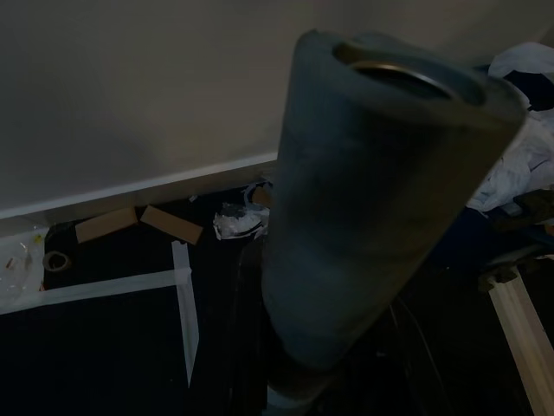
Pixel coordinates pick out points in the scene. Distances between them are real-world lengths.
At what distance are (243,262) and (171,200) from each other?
0.63 meters

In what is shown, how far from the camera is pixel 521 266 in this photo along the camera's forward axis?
607 mm

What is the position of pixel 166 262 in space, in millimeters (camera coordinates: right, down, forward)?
(-208, 98, 643)

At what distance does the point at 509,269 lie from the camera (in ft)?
1.94

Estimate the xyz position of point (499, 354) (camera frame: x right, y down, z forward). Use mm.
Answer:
(359, 237, 569)

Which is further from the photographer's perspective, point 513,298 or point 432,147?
point 513,298

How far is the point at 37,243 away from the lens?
0.66 metres

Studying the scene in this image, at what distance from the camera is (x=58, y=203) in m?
0.62

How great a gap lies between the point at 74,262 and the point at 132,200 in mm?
158

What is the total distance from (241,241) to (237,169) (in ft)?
0.43

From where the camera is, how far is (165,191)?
64.9cm

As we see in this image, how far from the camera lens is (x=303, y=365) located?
2.69 inches

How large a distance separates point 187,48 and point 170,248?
1.231ft

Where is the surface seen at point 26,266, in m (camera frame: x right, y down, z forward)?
(-0.472, 0.107, 0.648)

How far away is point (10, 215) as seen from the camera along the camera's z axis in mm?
612

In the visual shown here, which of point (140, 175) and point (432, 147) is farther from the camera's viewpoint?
point (140, 175)

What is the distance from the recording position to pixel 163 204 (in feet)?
2.21

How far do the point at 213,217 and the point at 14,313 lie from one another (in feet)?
1.29

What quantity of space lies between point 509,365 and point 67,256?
78.7cm

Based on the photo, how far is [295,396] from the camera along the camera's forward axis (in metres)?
0.07

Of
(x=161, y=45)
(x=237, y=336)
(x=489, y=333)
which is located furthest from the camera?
(x=489, y=333)

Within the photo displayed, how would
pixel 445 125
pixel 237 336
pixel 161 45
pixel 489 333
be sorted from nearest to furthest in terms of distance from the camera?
pixel 445 125 → pixel 237 336 → pixel 161 45 → pixel 489 333
